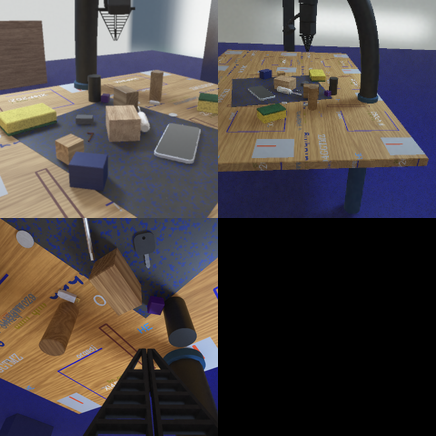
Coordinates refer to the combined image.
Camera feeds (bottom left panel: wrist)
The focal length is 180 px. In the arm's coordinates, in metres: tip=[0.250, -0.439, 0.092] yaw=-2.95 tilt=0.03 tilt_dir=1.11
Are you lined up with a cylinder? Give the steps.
Cylinder: pixel (178, 322)
Where the gripper would land: (139, 243)
Error right in the picture ≈ 0.055 m
Error up in the picture ≈ -0.082 m
Picture right, in the arm's axes = (cos(yaw), sin(yaw)) = (cos(-2.95), sin(-2.95)) = (-0.982, -0.190)
Picture up, in the arm's axes = (-sin(yaw), cos(yaw)) = (0.190, -0.982)
Move = error right * picture right + error up * picture up = 0.055 * (-0.982, -0.190) + (-0.082) * (0.190, -0.982) = (-0.070, 0.070) m
Goal = tip + move = (0.250, -0.439) + (-0.070, 0.070) = (0.180, -0.369) m
Length of the move = sqrt((-0.070)^2 + 0.070^2) = 0.099 m
Lined up (within 0.02 m)? 0.099 >= 0.02, so no
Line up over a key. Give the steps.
Key: pixel (145, 245)
Where the gripper would land: (139, 243)
Error right in the picture ≈ 0.008 m
Error up in the picture ≈ -0.003 m
Picture right, in the arm's axes = (cos(yaw), sin(yaw)) = (cos(-2.95), sin(-2.95)) = (-0.982, -0.190)
Picture up, in the arm's axes = (-sin(yaw), cos(yaw)) = (0.190, -0.982)
Move = error right * picture right + error up * picture up = 0.008 * (-0.982, -0.190) + (-0.003) * (0.190, -0.982) = (-0.008, 0.001) m
Goal = tip + move = (0.250, -0.439) + (-0.008, 0.001) = (0.242, -0.438) m
Length of the move = sqrt((-0.008)^2 + 0.001^2) = 0.008 m
Lined up before moving (within 0.02 m)? 0.008 < 0.02, so yes
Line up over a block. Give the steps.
Block: pixel (116, 282)
Where the gripper would land: (139, 243)
Error right in the picture ≈ -0.027 m
Error up in the picture ≈ -0.028 m
Picture right, in the arm's axes = (cos(yaw), sin(yaw)) = (cos(-2.95), sin(-2.95)) = (-0.982, -0.190)
Picture up, in the arm's axes = (-sin(yaw), cos(yaw)) = (0.190, -0.982)
Move = error right * picture right + error up * picture up = -0.027 * (-0.982, -0.190) + (-0.028) * (0.190, -0.982) = (0.021, 0.033) m
Goal = tip + move = (0.250, -0.439) + (0.021, 0.033) = (0.271, -0.406) m
Length of the move = sqrt(0.021^2 + 0.033^2) = 0.039 m
Lined up before moving (within 0.02 m)? 0.039 >= 0.02, so no
